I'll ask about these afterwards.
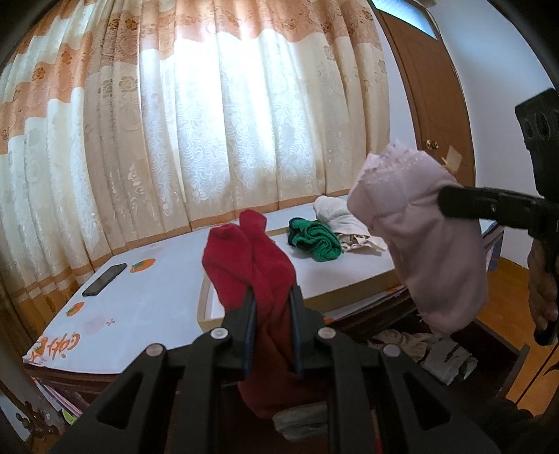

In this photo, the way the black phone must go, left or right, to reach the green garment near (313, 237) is right.
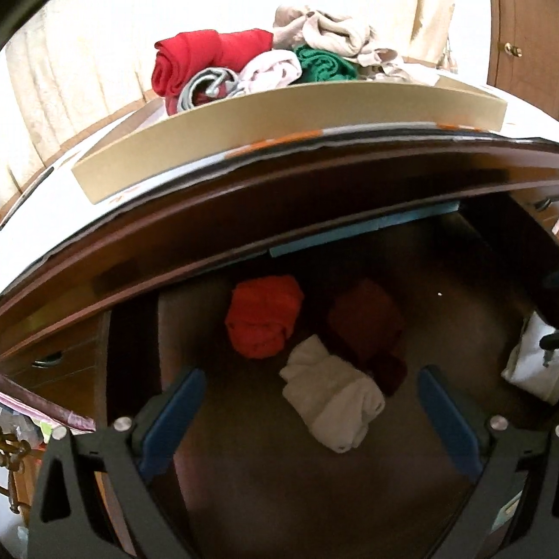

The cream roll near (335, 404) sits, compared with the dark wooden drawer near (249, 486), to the right in the photo.
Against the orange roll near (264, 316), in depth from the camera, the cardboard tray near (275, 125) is closer.
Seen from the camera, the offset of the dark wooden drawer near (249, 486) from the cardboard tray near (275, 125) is 3 centimeters left, 23 centimeters down and 4 centimeters forward.
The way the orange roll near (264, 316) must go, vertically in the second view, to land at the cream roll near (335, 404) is down.
